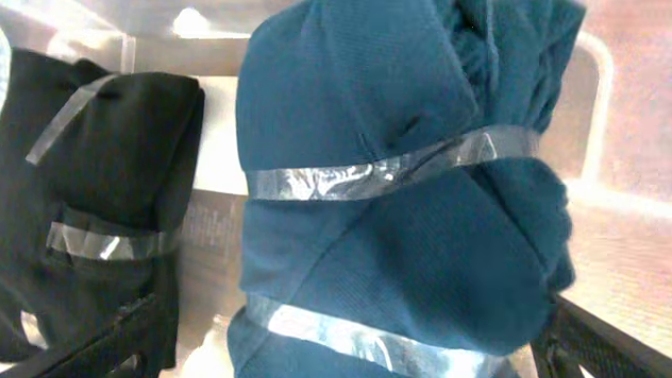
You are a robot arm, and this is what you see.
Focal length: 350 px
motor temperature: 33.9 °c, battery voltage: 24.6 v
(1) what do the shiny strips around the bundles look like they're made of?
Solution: they look like clear plastic tape.
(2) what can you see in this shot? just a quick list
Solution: two taped fabric bundles, a clear plastic bin, dark gripper tips
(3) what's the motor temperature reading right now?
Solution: the motor temperature is 33.9 °c.
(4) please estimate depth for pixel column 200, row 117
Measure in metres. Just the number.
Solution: 0.202
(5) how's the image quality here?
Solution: a bit blurry, with bright glare spots
